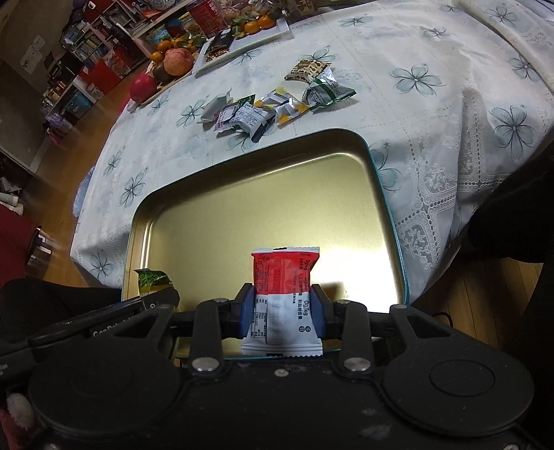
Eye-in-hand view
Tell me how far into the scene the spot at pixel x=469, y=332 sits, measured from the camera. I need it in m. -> 0.376m
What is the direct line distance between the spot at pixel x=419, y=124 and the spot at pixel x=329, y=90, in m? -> 0.123m
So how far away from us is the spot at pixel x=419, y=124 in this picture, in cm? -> 25.7cm
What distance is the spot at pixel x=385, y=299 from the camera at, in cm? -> 19.7cm
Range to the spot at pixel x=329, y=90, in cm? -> 29.9cm
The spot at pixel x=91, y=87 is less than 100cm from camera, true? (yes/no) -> no
